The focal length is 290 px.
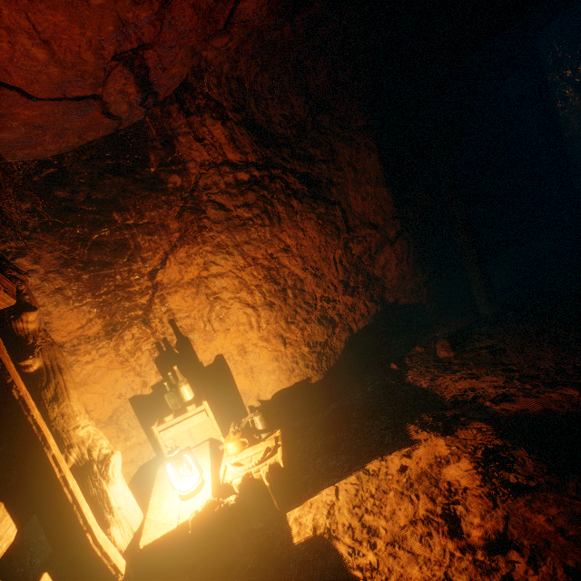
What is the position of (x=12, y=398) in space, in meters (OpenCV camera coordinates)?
(-1.80, 0.70, 1.88)

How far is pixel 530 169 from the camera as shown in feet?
18.2

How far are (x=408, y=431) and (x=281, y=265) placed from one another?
2664 millimetres

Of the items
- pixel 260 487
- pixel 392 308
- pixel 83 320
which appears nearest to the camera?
pixel 260 487

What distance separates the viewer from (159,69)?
3.07m

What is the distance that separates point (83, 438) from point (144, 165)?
3321 millimetres

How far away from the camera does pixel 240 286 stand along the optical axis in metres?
4.09

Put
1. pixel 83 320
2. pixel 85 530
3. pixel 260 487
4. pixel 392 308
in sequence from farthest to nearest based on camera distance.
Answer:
pixel 392 308 → pixel 83 320 → pixel 260 487 → pixel 85 530

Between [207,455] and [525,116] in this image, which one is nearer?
[207,455]

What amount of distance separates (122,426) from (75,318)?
1581 millimetres

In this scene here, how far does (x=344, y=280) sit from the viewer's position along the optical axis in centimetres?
493

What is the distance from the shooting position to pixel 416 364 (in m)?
4.46

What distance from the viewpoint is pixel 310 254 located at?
14.9 ft

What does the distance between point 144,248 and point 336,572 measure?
4.01m

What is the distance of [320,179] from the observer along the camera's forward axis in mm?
4520

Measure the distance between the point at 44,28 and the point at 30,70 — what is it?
472 millimetres

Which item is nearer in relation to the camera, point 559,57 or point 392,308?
point 392,308

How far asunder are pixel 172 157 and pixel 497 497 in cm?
479

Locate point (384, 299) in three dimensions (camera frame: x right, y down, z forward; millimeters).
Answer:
(1738, 160, 5375)

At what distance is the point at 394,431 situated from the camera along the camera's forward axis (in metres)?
3.04

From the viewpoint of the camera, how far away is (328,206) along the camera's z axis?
458 centimetres

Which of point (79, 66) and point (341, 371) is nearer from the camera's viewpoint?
point (79, 66)

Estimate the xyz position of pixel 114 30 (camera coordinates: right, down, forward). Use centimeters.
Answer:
(-145, -215, 240)
